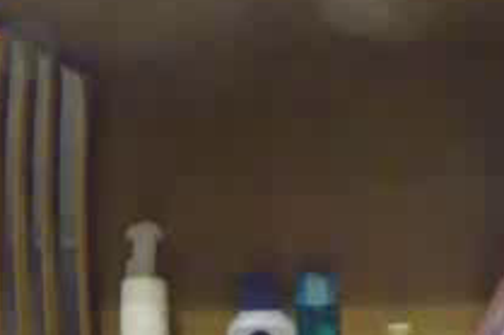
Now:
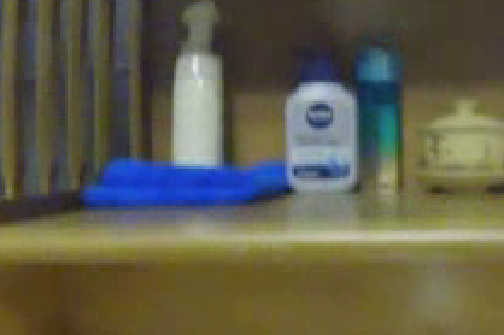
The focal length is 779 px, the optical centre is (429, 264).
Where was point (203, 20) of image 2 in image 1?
[146, 239]
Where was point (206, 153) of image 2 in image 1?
out of view
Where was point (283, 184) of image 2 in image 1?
out of view
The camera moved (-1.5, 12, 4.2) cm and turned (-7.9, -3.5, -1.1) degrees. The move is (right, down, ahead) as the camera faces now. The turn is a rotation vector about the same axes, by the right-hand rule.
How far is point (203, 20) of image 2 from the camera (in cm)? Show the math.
In image 1: (146, 239)
Lens distortion: too large to triangulate
Depth by eye ≈ 63.4 cm
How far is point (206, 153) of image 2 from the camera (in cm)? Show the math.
In image 1: out of view, so can't triangulate
Depth by eye ≈ 63.1 cm
